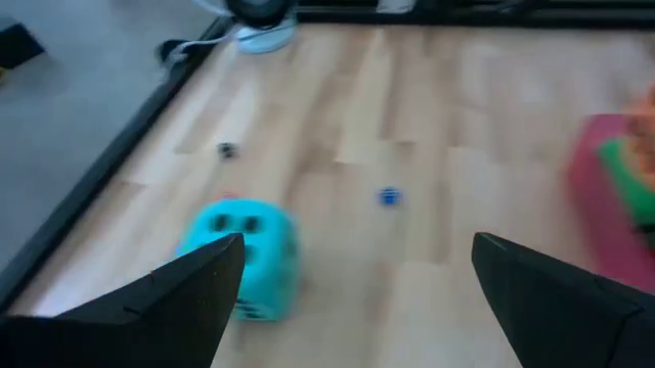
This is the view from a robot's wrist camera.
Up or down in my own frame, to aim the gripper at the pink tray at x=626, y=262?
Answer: It's down in the gripper's frame.
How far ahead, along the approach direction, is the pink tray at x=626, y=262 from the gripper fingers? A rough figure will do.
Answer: 12 centimetres or so.
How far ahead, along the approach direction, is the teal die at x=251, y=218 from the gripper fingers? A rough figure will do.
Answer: 14 centimetres or so.
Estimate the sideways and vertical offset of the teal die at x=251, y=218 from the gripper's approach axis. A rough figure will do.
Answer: The gripper should go 7 centimetres to the left and 6 centimetres down.
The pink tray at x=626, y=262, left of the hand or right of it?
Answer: Right, as far as I can tell.
